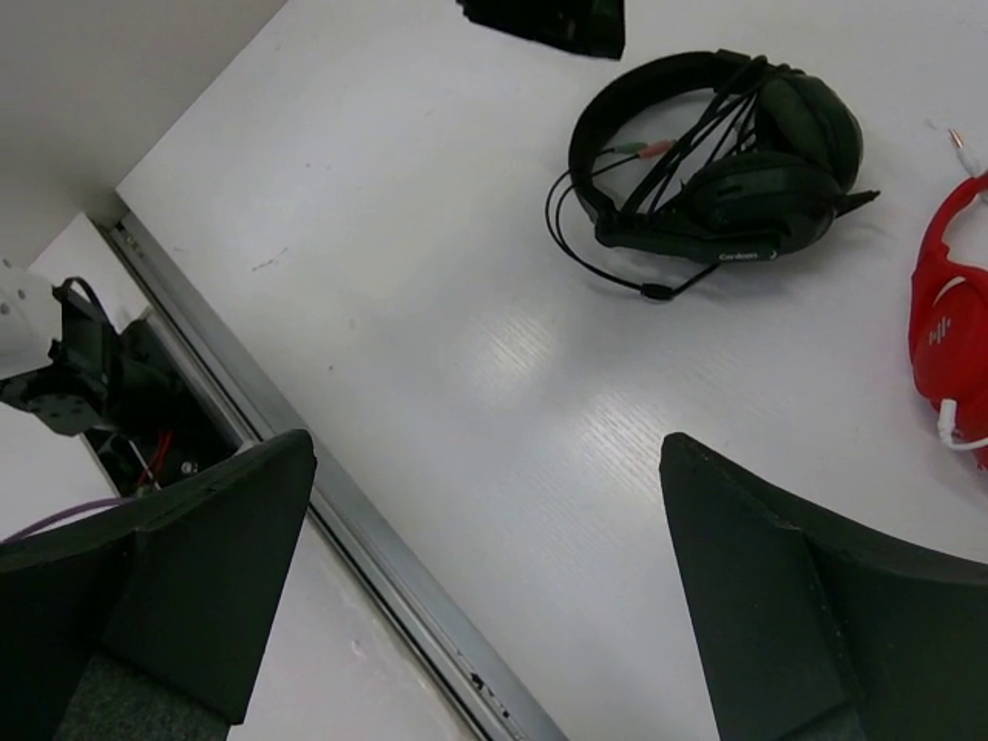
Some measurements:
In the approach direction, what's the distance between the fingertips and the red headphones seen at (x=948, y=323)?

approximately 13 cm

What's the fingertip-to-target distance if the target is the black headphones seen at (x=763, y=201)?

approximately 28 cm

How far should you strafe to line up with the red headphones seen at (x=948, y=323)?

23 cm right

